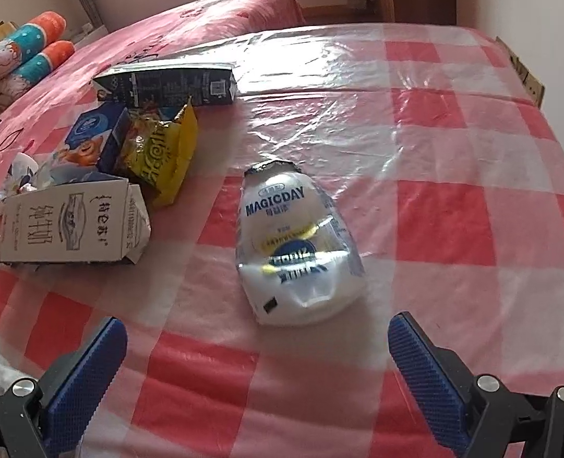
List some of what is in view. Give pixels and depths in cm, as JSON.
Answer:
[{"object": "dark flattened carton", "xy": [167, 84], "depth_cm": 24.9}, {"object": "yellow snack bag", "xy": [162, 154], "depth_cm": 21.0}, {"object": "red-and-white checked tablecloth", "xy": [493, 217], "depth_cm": 15.7}, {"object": "blue box", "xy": [99, 139], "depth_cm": 21.6}, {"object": "crushed white milk carton", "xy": [70, 225], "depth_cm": 17.9}, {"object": "white squeezed-flat MAGICDAY pouch", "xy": [296, 248], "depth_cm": 15.7}]

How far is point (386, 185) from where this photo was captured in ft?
0.61

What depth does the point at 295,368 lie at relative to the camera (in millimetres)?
136

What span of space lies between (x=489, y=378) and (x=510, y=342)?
7.4 centimetres

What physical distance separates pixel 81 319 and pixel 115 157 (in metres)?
0.13

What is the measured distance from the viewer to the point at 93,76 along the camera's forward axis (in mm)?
873

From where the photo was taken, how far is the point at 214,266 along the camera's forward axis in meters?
0.18

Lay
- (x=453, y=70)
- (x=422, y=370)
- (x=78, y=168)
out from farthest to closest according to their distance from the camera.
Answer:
(x=453, y=70)
(x=78, y=168)
(x=422, y=370)

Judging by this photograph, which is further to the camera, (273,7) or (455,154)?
(273,7)

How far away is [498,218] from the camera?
155mm

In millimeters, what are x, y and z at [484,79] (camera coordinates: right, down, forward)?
(191, -138, 233)

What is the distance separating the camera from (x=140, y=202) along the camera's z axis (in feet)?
0.62

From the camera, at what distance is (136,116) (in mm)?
254

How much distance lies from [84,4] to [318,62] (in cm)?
310.4

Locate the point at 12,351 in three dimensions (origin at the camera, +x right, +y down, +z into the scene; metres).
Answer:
(-0.203, 0.094, 0.166)

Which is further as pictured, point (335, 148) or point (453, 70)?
point (453, 70)

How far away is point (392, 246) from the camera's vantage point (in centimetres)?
16.2

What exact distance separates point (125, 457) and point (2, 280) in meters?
0.22
